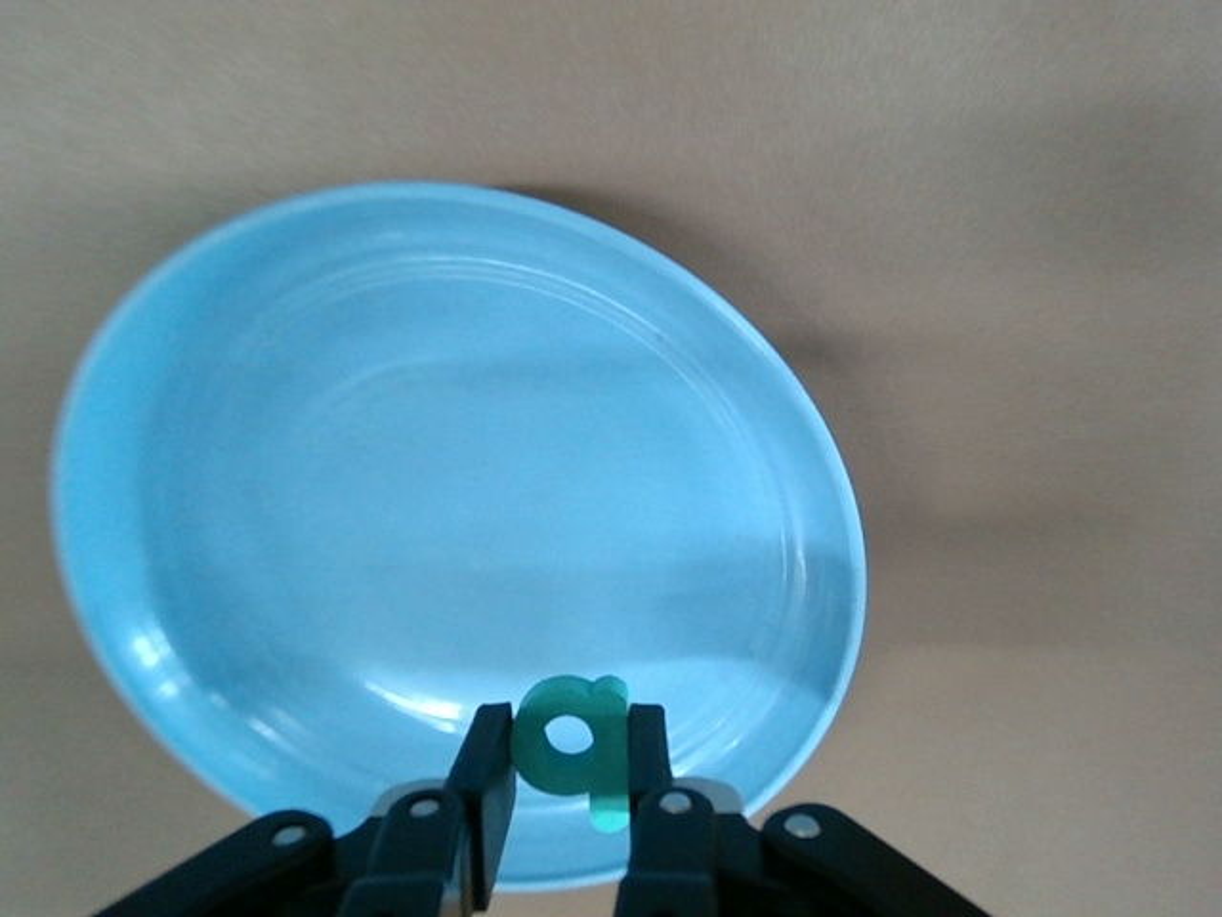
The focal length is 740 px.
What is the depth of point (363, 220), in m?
0.151
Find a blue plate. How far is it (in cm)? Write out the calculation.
Pixel: (413, 449)
Opposite edges: (53, 522), (848, 482)
Size in pixels = √((848 − 53)² + (522 − 482)²) = 796 px
Actual size ≈ 18.7 cm
Depth = focal length × actual size ÷ size in pixels = 740 × 18.7 ÷ 796 = 17.4 cm
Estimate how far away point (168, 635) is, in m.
0.200
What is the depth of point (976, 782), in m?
0.221
